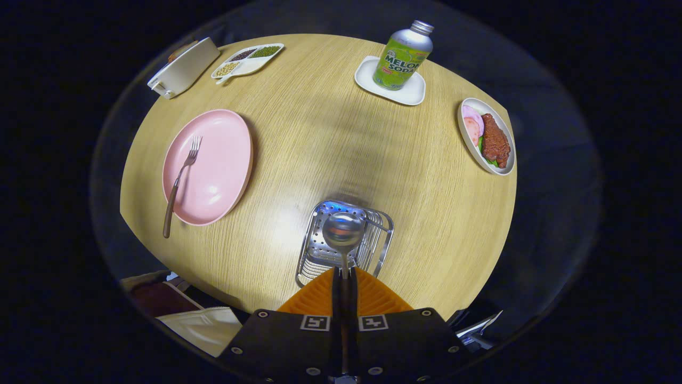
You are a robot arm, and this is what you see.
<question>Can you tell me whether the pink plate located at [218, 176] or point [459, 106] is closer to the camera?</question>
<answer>The pink plate located at [218, 176], I think.</answer>
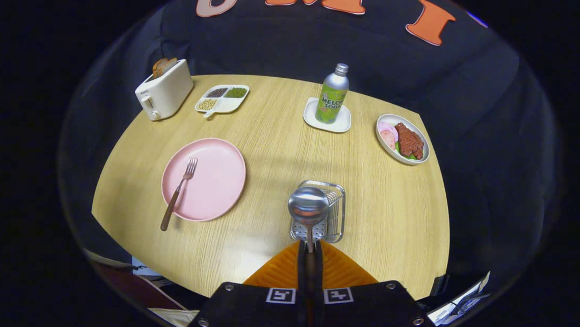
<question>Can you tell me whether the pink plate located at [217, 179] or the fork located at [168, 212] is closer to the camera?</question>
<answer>The fork, I think.</answer>
